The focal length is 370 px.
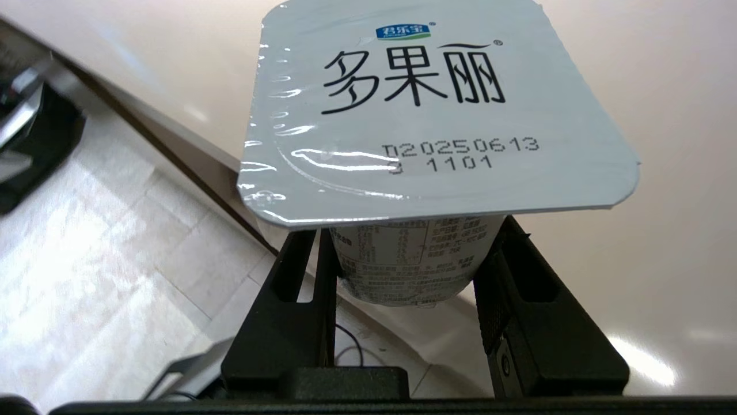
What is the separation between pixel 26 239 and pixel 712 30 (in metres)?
2.157

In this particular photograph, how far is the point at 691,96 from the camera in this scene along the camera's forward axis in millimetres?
275

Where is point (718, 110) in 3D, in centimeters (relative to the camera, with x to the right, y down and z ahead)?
(24.7, -6.9, 26.5)

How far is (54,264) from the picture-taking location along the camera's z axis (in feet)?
4.882

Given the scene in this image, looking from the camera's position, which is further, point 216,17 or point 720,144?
point 216,17

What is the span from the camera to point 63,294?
1.417 m

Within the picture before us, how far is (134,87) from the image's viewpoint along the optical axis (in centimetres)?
43.3

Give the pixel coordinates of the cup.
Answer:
[437, 116]

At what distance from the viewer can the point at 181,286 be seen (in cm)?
133.2

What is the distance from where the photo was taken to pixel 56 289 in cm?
143.5

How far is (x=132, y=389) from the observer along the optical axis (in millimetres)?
1203

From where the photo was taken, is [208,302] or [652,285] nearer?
[652,285]

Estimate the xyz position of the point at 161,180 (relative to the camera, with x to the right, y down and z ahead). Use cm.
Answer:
(-86.1, -11.7, 155.2)

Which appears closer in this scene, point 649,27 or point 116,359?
point 649,27

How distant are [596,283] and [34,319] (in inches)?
73.02

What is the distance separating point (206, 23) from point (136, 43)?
9.9 centimetres

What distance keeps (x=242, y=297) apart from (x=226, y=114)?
1004 mm

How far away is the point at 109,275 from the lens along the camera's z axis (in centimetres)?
140.9
